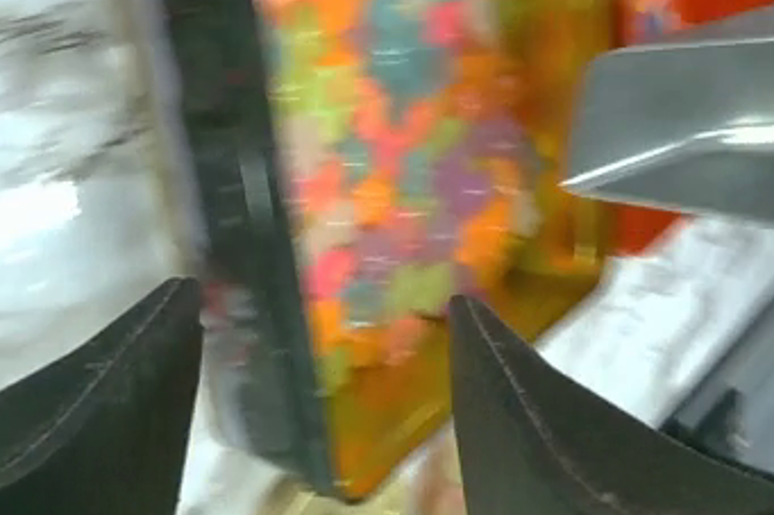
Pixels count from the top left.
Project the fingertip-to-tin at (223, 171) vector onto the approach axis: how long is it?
0.074 m.
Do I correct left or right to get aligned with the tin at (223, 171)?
Left.
